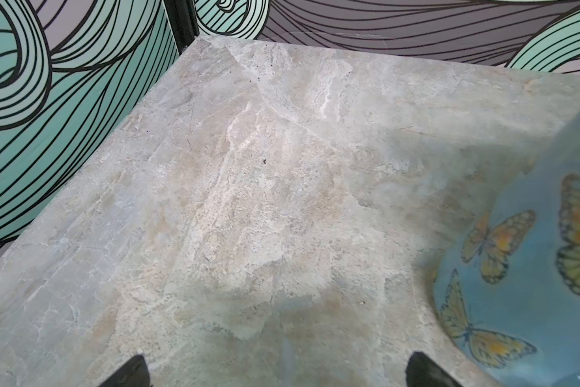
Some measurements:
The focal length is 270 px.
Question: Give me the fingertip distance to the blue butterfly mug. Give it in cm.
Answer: 10.0 cm.

